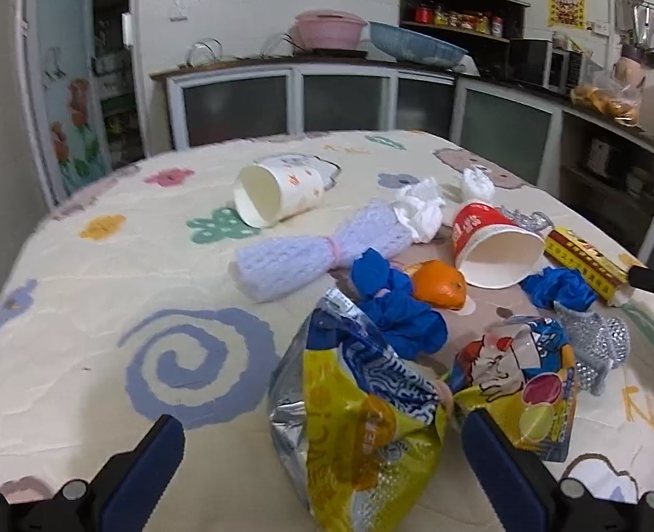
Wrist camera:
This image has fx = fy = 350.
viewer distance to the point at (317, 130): 142.6 cm
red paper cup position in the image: (493, 245)
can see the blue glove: yes
